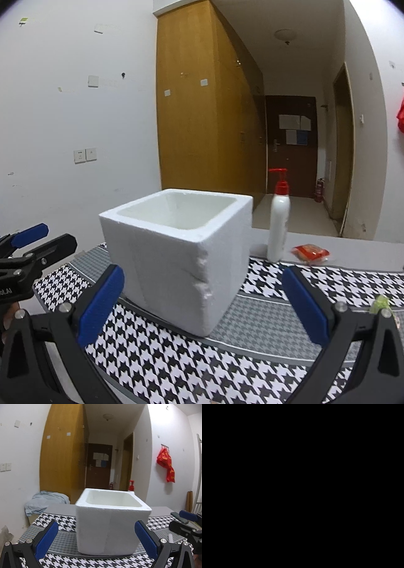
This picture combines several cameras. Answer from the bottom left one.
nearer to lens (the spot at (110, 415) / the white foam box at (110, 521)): the white foam box at (110, 521)
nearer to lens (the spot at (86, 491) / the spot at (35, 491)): the spot at (86, 491)
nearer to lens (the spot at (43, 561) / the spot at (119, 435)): the spot at (43, 561)
